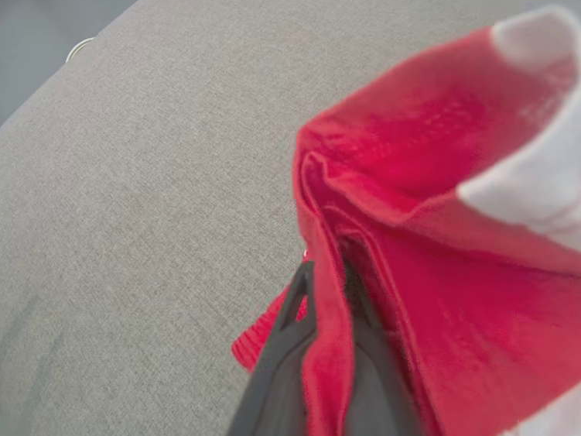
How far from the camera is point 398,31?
27.1 centimetres

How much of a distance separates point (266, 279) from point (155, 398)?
85 mm

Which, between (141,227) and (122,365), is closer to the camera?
(122,365)

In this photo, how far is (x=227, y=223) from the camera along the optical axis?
0.764 feet

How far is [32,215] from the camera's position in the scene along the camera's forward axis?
331mm

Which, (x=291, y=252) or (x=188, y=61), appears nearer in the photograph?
(x=291, y=252)

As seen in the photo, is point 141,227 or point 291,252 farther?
point 141,227

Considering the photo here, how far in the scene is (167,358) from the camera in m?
0.206

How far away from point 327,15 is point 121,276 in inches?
9.96

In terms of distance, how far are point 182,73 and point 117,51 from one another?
0.138 m

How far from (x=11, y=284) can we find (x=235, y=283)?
0.673 ft

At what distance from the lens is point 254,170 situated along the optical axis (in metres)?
0.246

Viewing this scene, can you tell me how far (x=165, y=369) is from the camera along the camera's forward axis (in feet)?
0.666

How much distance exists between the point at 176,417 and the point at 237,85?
23.2 cm

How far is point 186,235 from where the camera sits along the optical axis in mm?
242

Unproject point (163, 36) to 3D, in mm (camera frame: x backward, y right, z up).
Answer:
(-401, -129, 185)

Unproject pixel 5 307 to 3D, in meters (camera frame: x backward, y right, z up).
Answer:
(-0.290, -0.212, -0.067)

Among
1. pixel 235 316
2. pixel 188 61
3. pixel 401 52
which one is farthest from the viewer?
pixel 188 61

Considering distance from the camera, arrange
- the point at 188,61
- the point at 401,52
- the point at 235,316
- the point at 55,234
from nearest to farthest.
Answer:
the point at 235,316 → the point at 401,52 → the point at 55,234 → the point at 188,61

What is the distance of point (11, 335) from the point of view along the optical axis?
10.80 inches

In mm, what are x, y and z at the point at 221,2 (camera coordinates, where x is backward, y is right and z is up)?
(-395, -69, 217)

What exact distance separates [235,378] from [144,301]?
8.2cm

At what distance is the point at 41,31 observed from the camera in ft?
4.611
